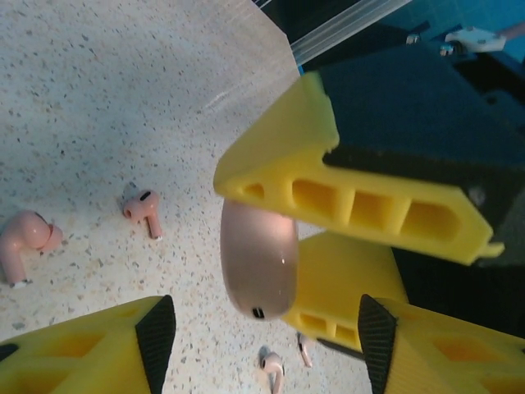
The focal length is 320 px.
> Left or right: which way must the jaws travel to line up with the pale earbud near column 143, row 207?
(A) right
(B) left
B
> The pale earbud near column 143, row 207 is how far from the camera?
(A) 0.502 m
(B) 0.311 m
(C) 0.193 m
C
